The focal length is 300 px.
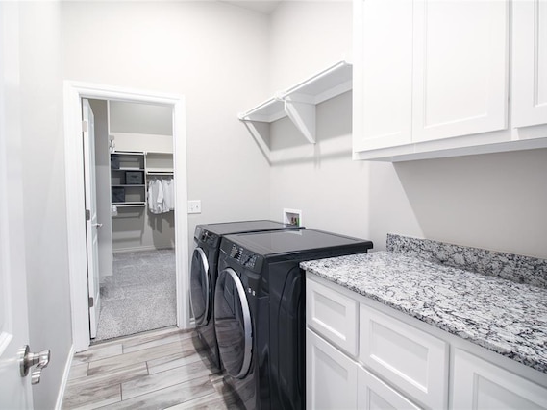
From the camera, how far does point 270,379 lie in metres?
1.32

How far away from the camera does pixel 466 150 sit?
107 cm

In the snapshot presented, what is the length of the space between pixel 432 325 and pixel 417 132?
0.69 meters

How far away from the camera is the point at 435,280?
1.10 m

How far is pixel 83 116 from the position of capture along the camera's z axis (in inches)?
90.9

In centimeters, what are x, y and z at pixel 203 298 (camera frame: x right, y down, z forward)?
(-47, 63, 201)

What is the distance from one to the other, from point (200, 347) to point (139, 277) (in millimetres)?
2234

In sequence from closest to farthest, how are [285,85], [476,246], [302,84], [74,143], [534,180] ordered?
[534,180], [476,246], [302,84], [74,143], [285,85]

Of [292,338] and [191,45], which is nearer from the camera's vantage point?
[292,338]

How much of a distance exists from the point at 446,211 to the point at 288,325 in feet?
2.95

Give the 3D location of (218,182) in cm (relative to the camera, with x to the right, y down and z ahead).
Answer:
(-49, -20, 268)

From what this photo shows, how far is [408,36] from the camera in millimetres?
1118

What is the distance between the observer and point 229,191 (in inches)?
107

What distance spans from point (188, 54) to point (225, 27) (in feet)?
1.43

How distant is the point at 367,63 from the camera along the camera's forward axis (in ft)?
4.28

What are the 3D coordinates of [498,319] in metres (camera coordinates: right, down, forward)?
(0.61, 0.31, 0.77)

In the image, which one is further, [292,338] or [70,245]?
[70,245]

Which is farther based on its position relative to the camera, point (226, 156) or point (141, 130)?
point (141, 130)

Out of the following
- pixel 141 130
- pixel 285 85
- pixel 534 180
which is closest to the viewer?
pixel 534 180

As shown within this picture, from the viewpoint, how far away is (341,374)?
115 centimetres

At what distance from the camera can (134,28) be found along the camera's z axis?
7.63ft

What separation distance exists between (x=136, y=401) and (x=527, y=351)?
1943 millimetres

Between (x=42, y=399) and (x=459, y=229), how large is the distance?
2.05m
